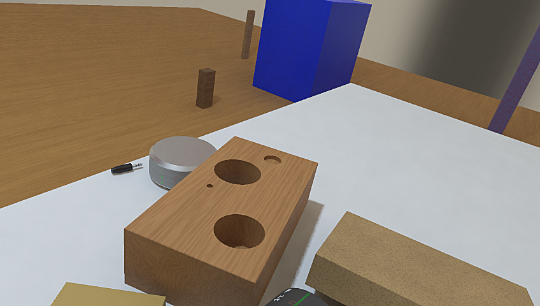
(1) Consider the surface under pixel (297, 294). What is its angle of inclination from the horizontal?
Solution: 27 degrees
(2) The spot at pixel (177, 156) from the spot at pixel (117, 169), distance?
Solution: 7.4 cm
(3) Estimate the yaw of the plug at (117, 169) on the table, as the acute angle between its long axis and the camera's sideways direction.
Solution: 42 degrees
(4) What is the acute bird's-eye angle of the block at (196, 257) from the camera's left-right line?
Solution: 70 degrees
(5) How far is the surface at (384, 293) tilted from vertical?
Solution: 12 degrees
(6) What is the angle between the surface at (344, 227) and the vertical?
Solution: 78 degrees
